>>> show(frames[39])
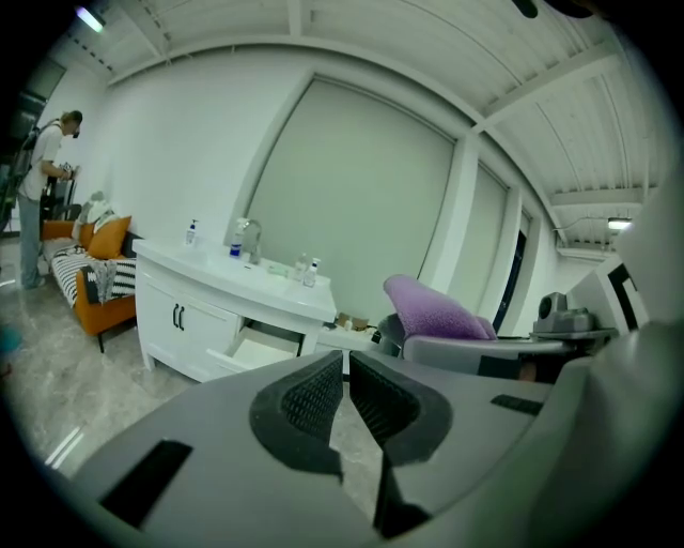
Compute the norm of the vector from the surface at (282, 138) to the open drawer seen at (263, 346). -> Just about 1449 millimeters.
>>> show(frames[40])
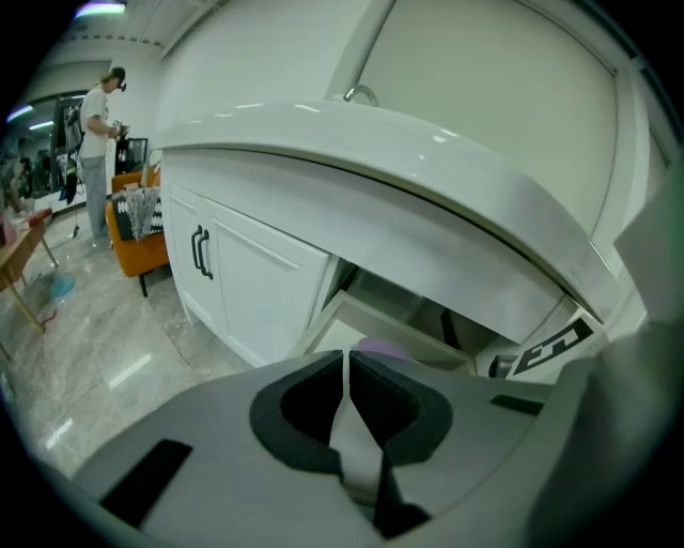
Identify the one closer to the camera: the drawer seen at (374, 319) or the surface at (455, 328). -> Closer: the drawer seen at (374, 319)
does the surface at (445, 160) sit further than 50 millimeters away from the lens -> Yes
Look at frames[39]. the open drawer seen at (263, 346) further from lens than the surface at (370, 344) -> No
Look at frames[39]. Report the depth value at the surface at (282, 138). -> The surface at (282, 138) sits about 1027 millimeters away.
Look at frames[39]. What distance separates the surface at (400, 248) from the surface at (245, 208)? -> About 1267 millimeters.
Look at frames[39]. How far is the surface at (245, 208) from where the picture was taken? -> About 1034 millimeters from the camera.
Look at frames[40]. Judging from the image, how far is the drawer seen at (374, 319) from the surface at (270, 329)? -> ~210 millimeters
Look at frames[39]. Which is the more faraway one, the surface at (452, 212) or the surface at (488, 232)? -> the surface at (488, 232)
